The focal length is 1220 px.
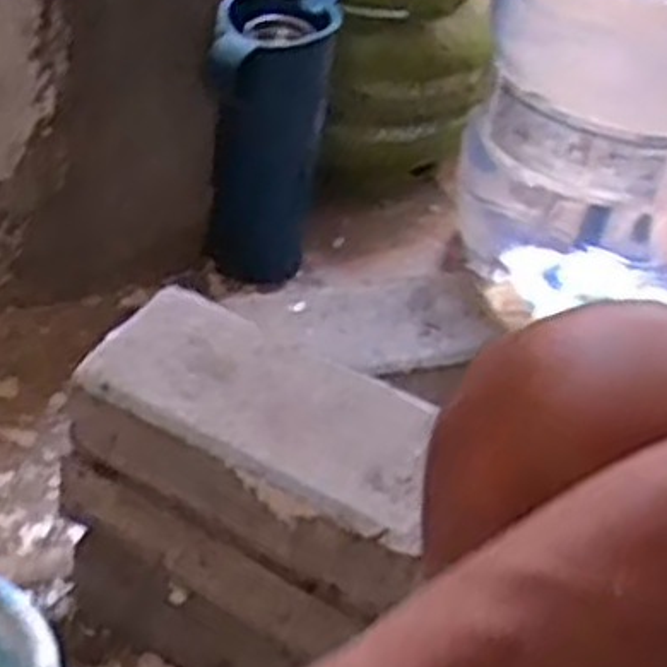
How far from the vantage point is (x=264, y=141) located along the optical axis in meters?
1.002

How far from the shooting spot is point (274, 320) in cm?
89.7

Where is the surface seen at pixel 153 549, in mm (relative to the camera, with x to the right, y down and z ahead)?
(-103, 123, 696)

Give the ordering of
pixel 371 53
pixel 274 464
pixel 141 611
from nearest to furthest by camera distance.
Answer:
pixel 274 464 < pixel 141 611 < pixel 371 53

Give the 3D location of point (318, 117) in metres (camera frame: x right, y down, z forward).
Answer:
(-0.013, -0.185, 1.030)

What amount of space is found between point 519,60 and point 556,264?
0.175 meters

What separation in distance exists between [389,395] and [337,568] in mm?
100

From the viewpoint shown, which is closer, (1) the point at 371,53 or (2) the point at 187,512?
(2) the point at 187,512

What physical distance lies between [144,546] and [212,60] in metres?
0.398

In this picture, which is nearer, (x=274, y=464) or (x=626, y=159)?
(x=274, y=464)

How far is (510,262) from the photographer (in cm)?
107.1

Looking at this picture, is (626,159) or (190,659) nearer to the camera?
(190,659)

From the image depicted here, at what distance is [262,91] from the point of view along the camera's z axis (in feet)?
3.120

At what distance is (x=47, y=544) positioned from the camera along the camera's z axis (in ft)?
2.567

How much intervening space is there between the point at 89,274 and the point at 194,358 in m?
0.334

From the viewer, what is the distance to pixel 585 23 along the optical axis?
3.073 feet

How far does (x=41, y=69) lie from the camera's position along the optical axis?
84.0 cm

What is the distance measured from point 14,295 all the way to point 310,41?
1.002ft

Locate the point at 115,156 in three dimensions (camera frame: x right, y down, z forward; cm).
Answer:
(-16.9, -13.7, 92.5)

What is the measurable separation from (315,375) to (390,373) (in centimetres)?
19.4

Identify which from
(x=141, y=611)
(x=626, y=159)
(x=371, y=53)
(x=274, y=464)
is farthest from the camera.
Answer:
(x=371, y=53)

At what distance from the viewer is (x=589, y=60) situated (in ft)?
3.201

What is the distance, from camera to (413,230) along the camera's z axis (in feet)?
3.713
